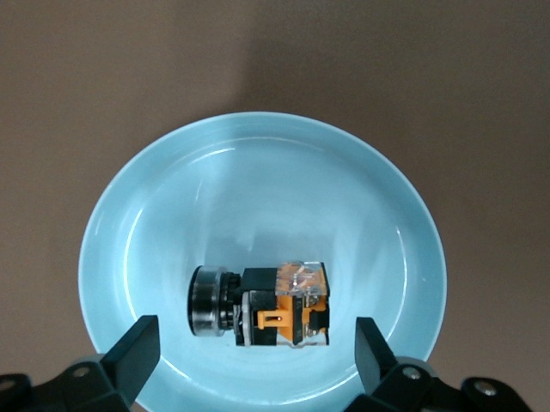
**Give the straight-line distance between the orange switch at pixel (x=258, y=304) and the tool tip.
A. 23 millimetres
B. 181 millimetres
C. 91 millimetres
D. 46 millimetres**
A. 23 millimetres

